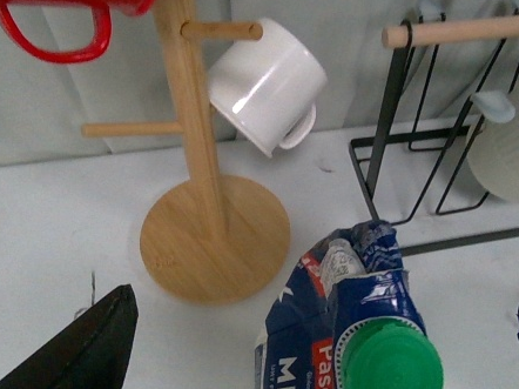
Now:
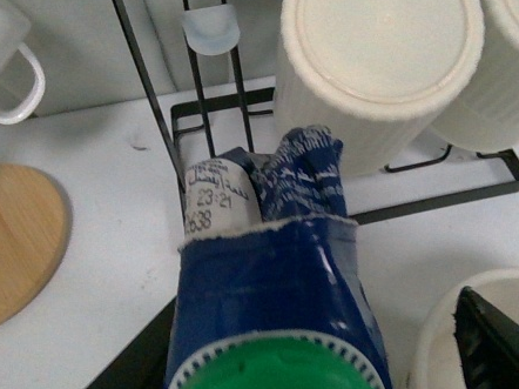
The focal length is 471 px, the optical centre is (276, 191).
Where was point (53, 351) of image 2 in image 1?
hidden
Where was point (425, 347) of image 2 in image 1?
out of view
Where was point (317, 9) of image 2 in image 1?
out of view
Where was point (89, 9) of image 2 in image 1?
[329, 70]
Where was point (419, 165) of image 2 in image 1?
out of view
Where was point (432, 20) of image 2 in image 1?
out of view
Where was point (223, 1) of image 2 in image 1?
[431, 73]
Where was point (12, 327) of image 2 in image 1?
[262, 296]
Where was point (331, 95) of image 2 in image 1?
out of view
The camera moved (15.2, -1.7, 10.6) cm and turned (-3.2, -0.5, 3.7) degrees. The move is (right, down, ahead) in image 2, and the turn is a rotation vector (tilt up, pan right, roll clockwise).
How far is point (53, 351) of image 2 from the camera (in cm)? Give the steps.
In image 1: hidden, so can't triangulate
Depth by eye ≈ 26.4 cm
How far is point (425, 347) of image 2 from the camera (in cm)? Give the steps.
In image 1: out of view, so can't triangulate
Depth by eye ≈ 17.0 cm
